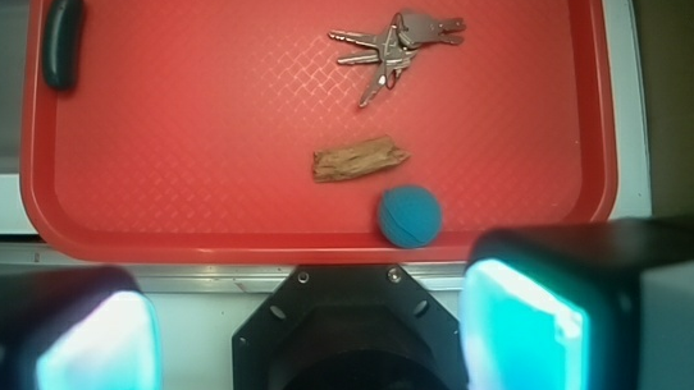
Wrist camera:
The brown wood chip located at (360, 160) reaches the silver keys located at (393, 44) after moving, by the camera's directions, 2.5 cm right, 8.2 cm up and 1.1 cm forward.
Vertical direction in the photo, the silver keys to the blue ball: down.
